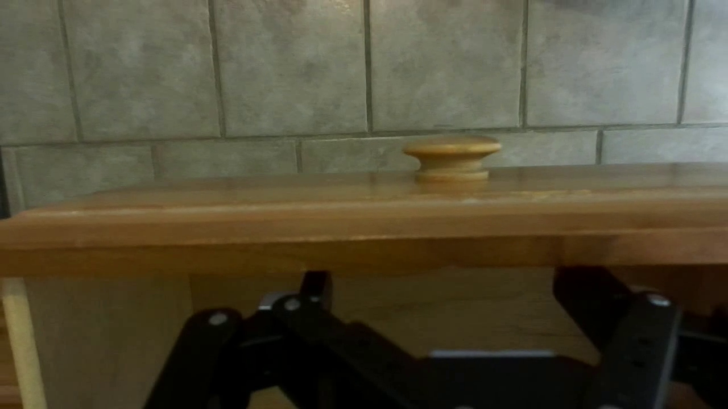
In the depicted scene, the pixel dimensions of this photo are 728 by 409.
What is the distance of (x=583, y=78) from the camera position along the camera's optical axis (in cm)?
83.2

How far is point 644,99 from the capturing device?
83.5 centimetres

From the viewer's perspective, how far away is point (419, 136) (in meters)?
0.865

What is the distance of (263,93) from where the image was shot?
0.863 meters

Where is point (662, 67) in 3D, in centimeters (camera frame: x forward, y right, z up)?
(82.3, 58.3, 27.4)

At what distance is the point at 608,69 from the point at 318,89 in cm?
57.9

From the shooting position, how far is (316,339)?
9.6cm

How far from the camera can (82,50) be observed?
2.839 ft

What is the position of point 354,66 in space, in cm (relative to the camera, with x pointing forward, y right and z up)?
(84.4, -2.5, 28.5)

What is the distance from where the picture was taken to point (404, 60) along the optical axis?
0.838 m

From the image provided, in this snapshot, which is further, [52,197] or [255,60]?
[52,197]

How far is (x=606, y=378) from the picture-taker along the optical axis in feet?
0.258

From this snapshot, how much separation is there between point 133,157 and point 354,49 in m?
0.525

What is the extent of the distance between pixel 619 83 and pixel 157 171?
38.31 inches

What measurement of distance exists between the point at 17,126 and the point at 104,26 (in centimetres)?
29.6

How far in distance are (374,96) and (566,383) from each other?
81.0 centimetres

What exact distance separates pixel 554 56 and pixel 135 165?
0.899 meters

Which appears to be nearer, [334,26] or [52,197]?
[334,26]

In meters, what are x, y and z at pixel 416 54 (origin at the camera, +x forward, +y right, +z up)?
(0.835, 0.101, 0.306)

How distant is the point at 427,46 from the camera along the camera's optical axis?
0.832 m
